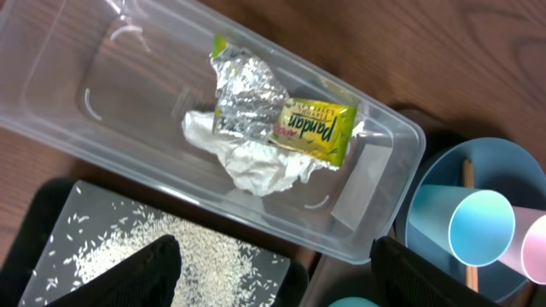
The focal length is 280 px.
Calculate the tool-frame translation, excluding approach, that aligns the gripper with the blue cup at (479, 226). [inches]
8.7 in right, 5.0 in down
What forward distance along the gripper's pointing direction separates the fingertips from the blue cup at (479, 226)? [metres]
0.160 m
